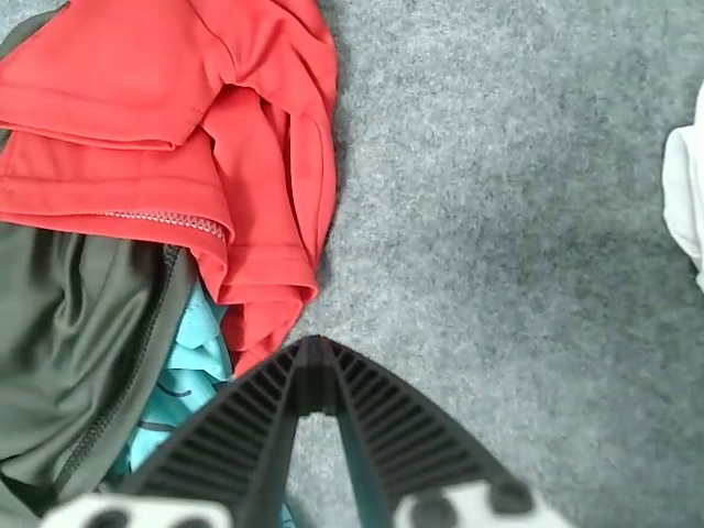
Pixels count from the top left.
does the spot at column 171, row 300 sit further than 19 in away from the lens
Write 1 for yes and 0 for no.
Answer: 0
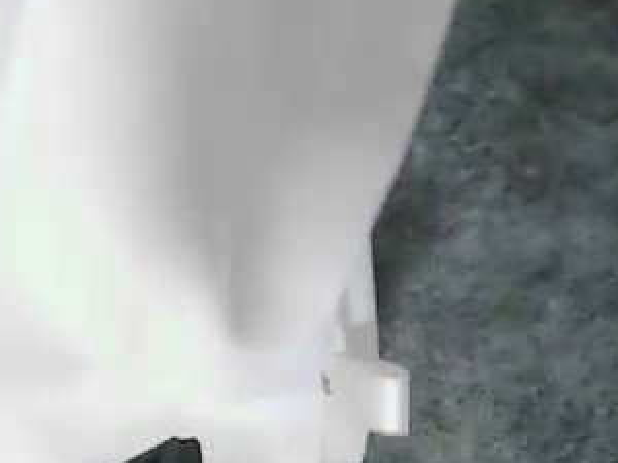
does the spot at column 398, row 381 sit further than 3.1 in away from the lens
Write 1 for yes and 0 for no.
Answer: 1
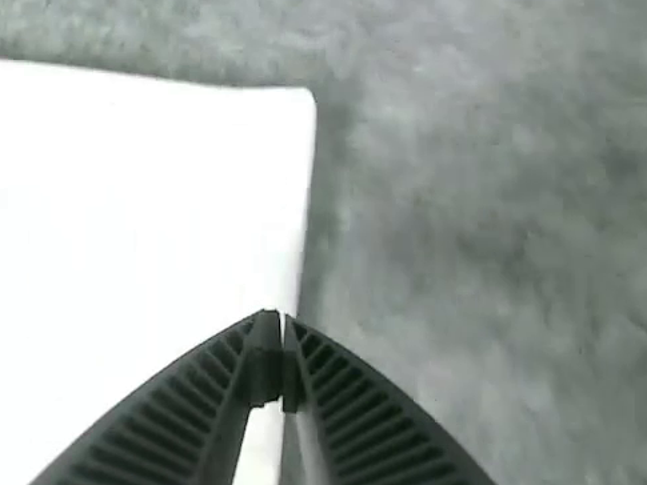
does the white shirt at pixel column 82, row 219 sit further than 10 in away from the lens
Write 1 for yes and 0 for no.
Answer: 0
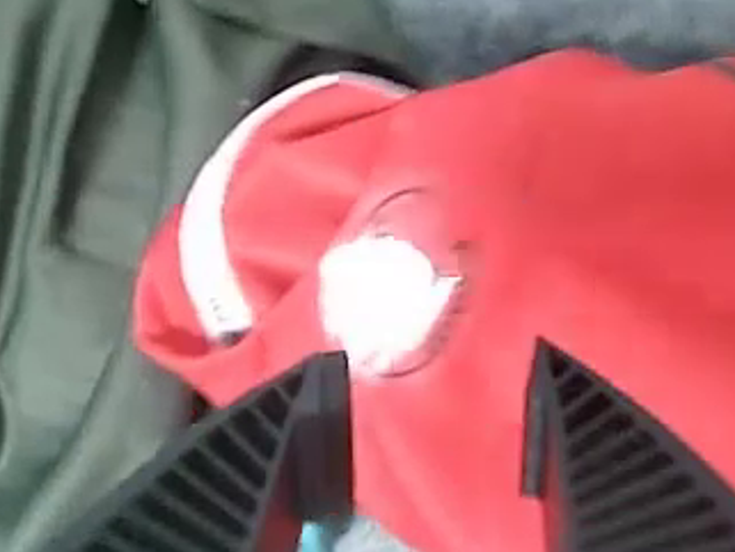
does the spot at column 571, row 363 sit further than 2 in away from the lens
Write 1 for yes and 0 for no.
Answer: 1
